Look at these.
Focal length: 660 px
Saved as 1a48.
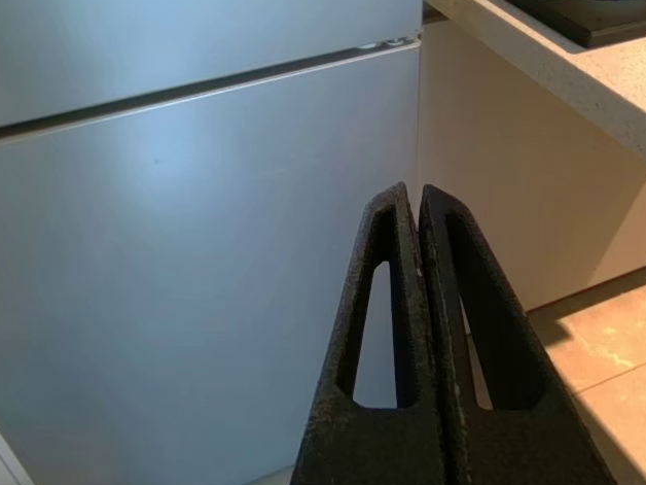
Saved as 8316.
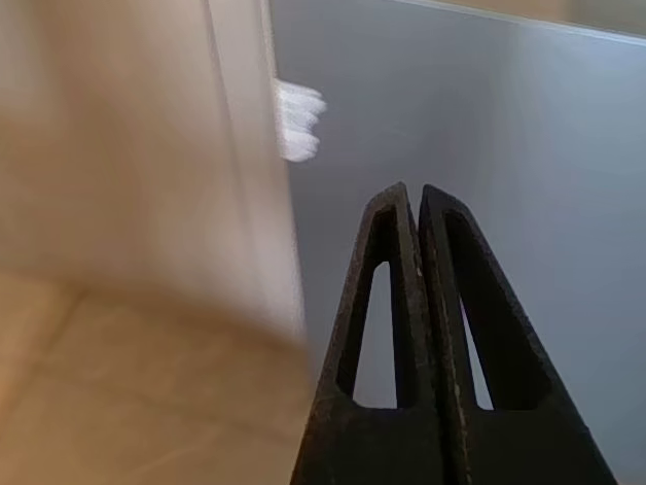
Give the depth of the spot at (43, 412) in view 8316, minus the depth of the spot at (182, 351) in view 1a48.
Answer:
0.179 meters
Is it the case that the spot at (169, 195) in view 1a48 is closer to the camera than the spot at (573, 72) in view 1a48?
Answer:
no
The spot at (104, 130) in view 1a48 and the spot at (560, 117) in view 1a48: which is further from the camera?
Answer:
the spot at (560, 117) in view 1a48
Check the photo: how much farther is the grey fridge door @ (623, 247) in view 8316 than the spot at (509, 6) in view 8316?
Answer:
approx. 0.136 meters
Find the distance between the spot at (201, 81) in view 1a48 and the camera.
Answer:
approx. 0.722 meters
